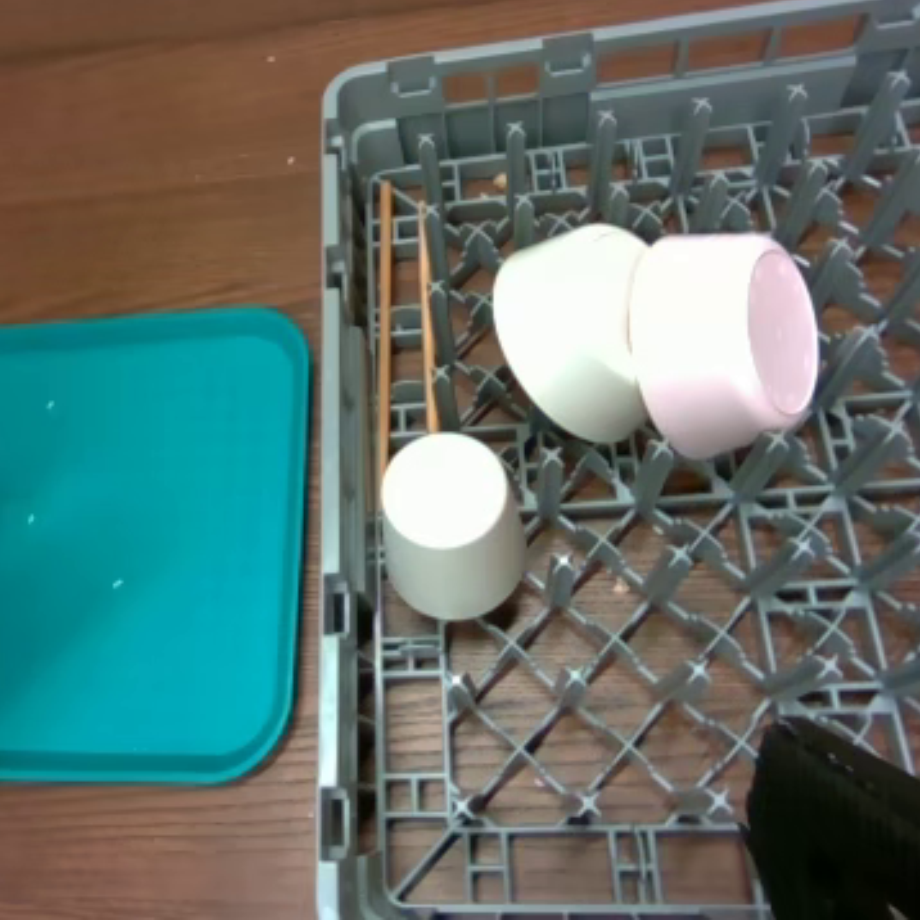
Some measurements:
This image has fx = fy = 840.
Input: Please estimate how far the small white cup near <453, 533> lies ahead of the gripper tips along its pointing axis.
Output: Roughly 0.246m
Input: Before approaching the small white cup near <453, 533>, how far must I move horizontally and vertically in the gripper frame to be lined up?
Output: 0.042m to the right, 0.112m down
